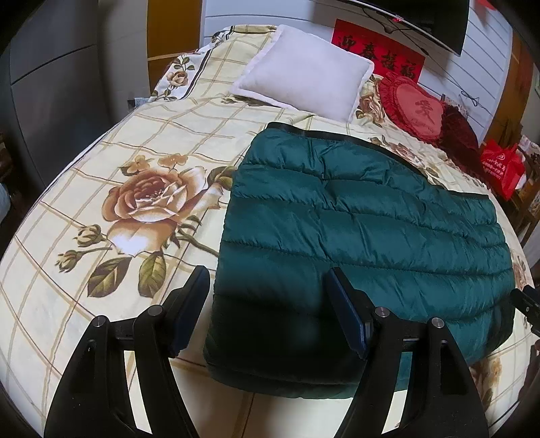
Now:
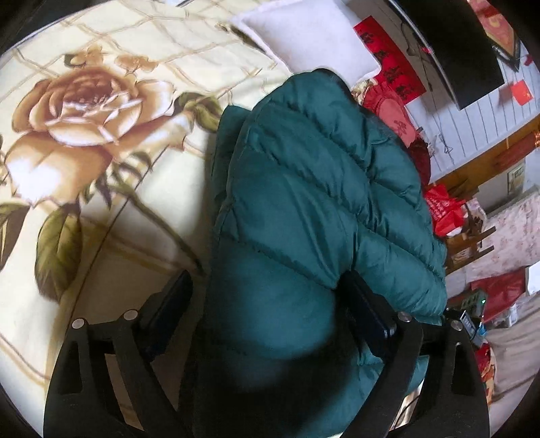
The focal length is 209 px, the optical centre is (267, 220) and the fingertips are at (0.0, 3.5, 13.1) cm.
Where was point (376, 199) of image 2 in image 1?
[331, 190]
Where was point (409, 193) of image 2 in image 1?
[369, 174]
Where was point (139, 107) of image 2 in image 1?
[185, 190]
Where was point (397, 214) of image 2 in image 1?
[356, 193]
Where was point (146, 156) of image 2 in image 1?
[195, 217]
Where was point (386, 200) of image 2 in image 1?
[342, 188]
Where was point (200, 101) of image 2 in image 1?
[222, 173]
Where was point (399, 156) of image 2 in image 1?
[348, 151]
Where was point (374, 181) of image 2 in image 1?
[331, 179]
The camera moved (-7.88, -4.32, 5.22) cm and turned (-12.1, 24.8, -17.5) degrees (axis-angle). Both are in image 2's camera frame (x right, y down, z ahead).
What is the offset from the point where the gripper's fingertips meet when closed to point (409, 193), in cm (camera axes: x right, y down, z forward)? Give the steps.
Same point in image 1: (369, 174)
Lens distortion: too large to triangulate
Depth ≈ 13.1 cm
Right of the camera ≈ 10.8 cm
Down from the camera ≈ -2.1 cm
From the fingertips = (right, down, depth) − fingertips = (10.8, -2.1, 13.1) − (0.0, 3.5, 13.1) = (10.8, -5.6, 0.0) cm
Would the fingertips close on that exact spot? no
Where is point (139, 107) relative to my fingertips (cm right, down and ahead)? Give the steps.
Same point in image 1: (185, 190)
Lens distortion: too large to triangulate
Depth ≈ 13.7 cm
Right of the camera ≈ -11.2 cm
Down from the camera ≈ -9.9 cm
From the fingertips = (right, down, depth) − fingertips = (-11.2, -9.9, 13.7) − (0.0, 3.5, 13.1) = (-11.2, -13.4, 0.6) cm
Would the fingertips close on that exact spot? no
